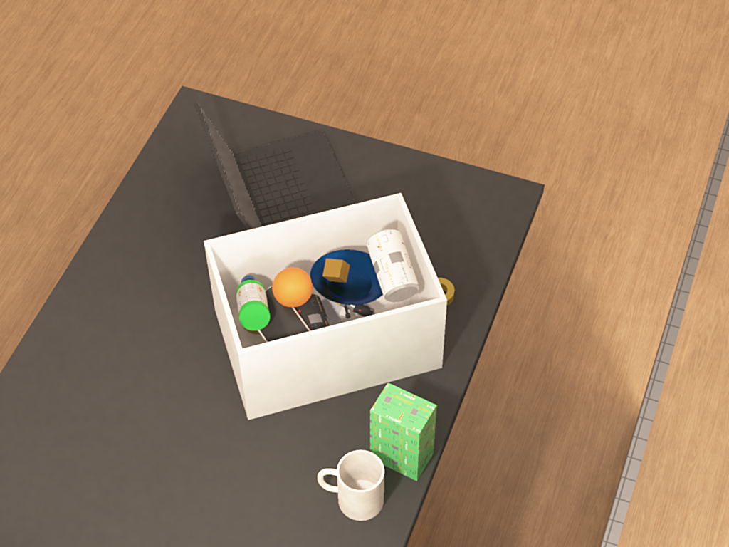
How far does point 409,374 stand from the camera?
2.565m

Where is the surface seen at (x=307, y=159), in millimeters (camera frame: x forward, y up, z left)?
(2884, 243, 122)

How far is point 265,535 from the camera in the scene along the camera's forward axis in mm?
2374

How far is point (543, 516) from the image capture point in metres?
3.258

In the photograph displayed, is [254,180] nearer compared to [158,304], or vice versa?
[158,304]

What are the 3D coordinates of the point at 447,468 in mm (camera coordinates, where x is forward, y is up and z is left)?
(3337, -479, -204)

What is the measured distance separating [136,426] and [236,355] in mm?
269

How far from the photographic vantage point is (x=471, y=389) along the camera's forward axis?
3.472 m

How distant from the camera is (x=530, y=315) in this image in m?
3.611

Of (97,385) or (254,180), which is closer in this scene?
(97,385)

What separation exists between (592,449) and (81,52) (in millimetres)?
2021

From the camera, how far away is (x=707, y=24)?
4276mm

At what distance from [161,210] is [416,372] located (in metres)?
0.660

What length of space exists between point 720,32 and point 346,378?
7.535ft

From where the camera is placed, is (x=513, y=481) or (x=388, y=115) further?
(x=388, y=115)

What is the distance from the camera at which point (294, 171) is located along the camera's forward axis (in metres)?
2.862

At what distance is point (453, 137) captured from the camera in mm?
3996
